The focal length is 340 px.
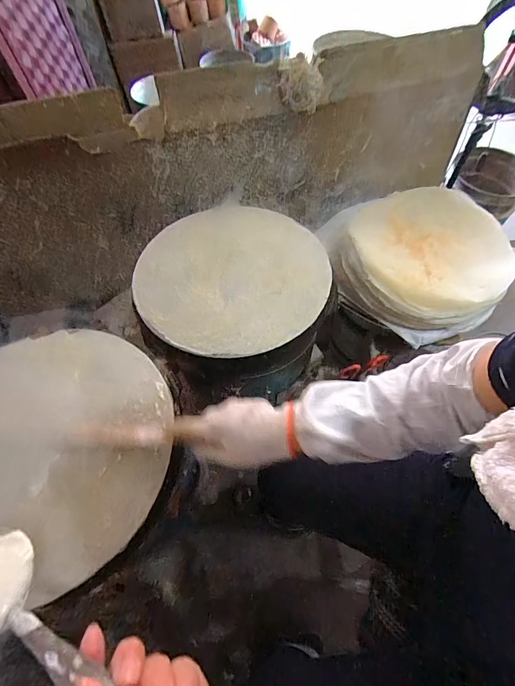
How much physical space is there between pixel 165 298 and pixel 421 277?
55.6 centimetres

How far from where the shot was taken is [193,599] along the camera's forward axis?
36.74 inches

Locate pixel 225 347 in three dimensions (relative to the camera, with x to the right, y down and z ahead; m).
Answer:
(-0.057, 0.007, 0.590)

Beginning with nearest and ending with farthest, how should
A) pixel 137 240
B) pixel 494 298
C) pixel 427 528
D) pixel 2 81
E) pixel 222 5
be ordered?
pixel 427 528, pixel 494 298, pixel 137 240, pixel 2 81, pixel 222 5

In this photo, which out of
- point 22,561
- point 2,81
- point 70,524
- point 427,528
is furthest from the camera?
point 2,81

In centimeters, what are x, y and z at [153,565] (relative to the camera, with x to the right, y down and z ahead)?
(-29.3, 62.7, 94.8)

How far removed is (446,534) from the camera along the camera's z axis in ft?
1.771

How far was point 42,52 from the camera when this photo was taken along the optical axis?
1.491 metres

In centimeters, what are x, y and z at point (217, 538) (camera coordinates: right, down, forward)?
(-11.8, 57.6, 99.2)

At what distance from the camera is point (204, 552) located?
98.1cm

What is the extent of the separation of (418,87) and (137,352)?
0.975 m

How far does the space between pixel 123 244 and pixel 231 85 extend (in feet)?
1.817

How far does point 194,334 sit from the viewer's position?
1.980 ft

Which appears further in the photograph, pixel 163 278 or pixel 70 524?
pixel 163 278

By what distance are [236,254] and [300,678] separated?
32.48 inches

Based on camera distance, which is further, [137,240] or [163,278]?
[137,240]

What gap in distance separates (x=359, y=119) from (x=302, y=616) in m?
1.332

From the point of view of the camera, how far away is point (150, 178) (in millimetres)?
903

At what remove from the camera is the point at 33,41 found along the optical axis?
1435 mm

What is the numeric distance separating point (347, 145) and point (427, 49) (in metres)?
0.262

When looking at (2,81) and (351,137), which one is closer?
(351,137)

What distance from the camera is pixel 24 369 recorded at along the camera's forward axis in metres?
0.547

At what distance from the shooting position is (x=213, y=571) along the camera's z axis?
0.968 metres
